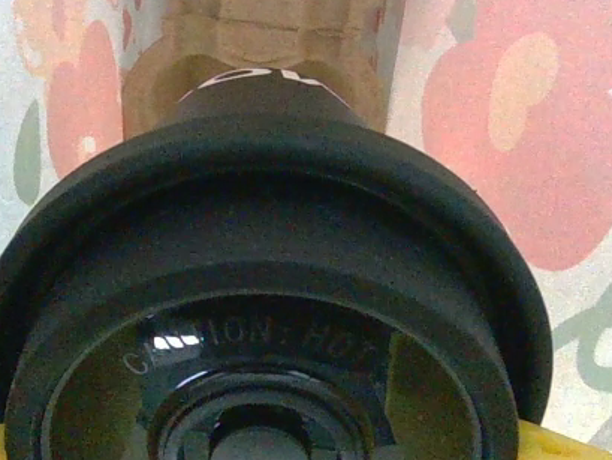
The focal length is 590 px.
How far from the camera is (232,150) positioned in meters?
0.07

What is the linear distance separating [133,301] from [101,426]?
0.071 ft

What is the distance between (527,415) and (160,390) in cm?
5.8

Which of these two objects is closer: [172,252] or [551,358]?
[172,252]

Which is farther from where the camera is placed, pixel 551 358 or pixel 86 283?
pixel 551 358

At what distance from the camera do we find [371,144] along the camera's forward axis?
0.251ft

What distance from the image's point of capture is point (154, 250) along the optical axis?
0.222 ft

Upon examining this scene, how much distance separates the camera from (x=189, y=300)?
65 millimetres

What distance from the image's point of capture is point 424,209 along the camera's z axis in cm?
7.9

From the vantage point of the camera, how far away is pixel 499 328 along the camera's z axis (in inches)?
3.46

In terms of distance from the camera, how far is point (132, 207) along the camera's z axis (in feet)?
0.25

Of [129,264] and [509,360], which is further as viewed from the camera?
[509,360]

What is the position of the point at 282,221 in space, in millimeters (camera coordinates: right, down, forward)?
(-3, -1, 71)

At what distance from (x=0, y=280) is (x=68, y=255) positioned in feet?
0.04

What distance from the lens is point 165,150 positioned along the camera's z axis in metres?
0.07

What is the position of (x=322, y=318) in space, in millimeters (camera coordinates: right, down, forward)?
(2, 11, 70)

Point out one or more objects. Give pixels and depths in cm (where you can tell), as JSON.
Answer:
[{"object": "flowered white paper bag", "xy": [549, 101]}, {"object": "takeout coffee", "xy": [265, 325], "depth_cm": 7.0}]
